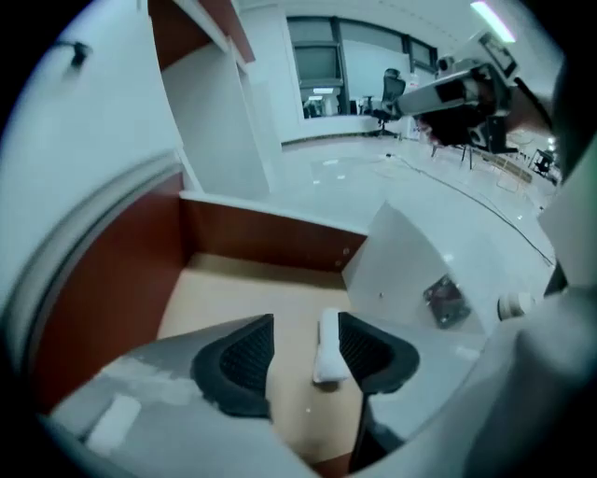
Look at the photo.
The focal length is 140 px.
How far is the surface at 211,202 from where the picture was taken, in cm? 14.5 cm
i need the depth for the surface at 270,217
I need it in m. 0.168 m
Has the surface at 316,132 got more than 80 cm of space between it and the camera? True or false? true
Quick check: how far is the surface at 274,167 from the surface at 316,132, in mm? 1736 mm
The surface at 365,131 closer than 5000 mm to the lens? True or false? true
